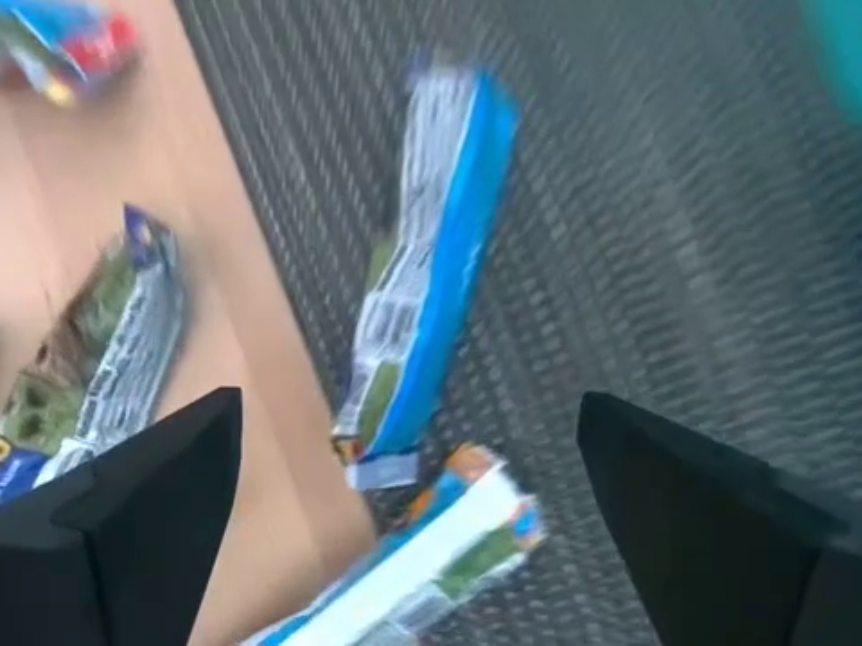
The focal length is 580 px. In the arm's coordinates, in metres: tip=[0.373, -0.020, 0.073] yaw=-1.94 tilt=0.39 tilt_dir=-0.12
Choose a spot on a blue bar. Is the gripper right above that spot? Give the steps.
Blue bar: pixel (419, 286)
Where the gripper would land: (422, 389)
Offset right in the picture: about -0.001 m
Offset up in the picture: about 0.030 m
Picture right, in the arm's axes = (cos(yaw), sin(yaw)) = (cos(-1.94), sin(-1.94)) = (-0.361, -0.933)
Picture up, in the arm's axes = (-sin(yaw), cos(yaw)) = (0.933, -0.361)
Move = offset right * picture right + offset up * picture up = -0.001 * (-0.361, -0.933) + 0.030 * (0.933, -0.361) = (0.028, -0.010) m
New position = tip + move = (0.373, -0.020) + (0.028, -0.010) = (0.401, -0.030) m
Distance to move = sqrt(0.028^2 + (-0.010)^2) = 0.030 m
Lined up (within 0.02 m)? 0.030 >= 0.02, so no
